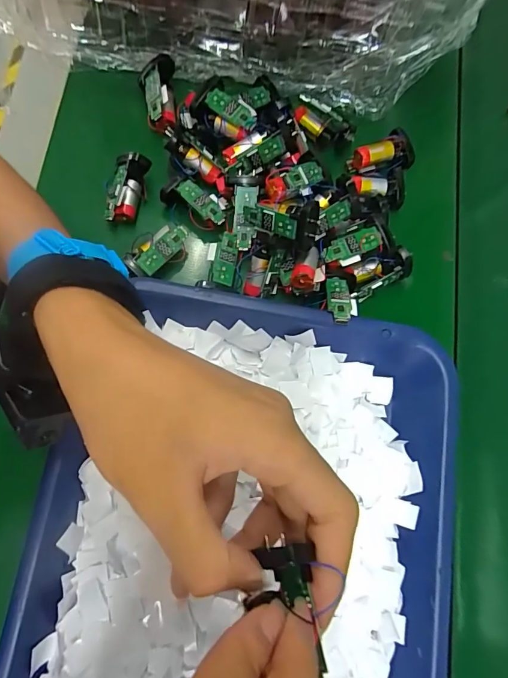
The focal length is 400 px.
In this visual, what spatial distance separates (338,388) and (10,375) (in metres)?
0.20

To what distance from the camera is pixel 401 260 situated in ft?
1.01

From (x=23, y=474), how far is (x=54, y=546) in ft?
0.25

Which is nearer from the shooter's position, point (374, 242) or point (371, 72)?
point (374, 242)

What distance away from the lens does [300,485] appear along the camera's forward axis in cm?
13.9

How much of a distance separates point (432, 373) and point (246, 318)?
0.423ft

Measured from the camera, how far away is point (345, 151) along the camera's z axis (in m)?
0.36

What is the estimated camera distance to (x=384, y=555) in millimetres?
263

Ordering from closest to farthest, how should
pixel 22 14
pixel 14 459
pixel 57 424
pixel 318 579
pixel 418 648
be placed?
pixel 318 579, pixel 57 424, pixel 418 648, pixel 14 459, pixel 22 14

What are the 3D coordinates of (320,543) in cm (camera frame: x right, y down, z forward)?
(2.4, 7.6, 14.8)

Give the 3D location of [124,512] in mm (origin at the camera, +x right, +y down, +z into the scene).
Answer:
(-82, 111, 243)

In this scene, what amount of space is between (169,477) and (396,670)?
216 mm

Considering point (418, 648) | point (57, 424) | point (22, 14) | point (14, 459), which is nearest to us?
point (57, 424)

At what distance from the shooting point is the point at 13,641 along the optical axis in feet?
0.66

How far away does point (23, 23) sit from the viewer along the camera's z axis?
315mm

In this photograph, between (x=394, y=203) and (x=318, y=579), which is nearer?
(x=318, y=579)

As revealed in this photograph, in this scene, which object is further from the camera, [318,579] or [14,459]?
[14,459]

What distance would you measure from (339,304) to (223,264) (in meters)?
0.09

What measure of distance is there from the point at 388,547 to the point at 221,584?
172 mm

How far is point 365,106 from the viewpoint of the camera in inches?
14.18

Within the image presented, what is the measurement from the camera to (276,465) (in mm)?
134

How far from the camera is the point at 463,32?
31.3cm

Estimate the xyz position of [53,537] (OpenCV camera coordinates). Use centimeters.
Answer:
(-11.9, 11.8, 22.3)
